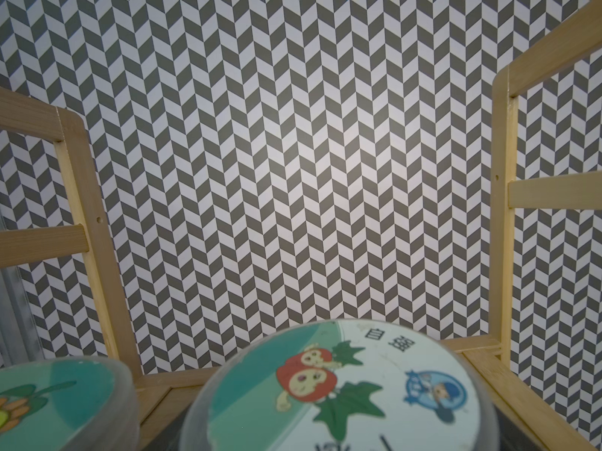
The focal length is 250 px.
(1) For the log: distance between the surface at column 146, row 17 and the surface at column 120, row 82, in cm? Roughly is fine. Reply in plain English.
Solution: The estimated distance from the surface at column 120, row 82 to the surface at column 146, row 17 is 10cm.
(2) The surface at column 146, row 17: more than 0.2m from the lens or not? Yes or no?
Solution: Yes.
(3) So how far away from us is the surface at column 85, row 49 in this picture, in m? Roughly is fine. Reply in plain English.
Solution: The depth of the surface at column 85, row 49 is 0.45m.
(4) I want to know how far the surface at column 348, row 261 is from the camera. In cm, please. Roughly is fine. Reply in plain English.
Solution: The distance from the camera to the surface at column 348, row 261 is 44cm.
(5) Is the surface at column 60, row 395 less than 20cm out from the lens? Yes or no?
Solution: Yes.
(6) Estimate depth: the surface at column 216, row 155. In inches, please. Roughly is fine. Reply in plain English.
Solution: The z-distance from the camera to the surface at column 216, row 155 is 18in.
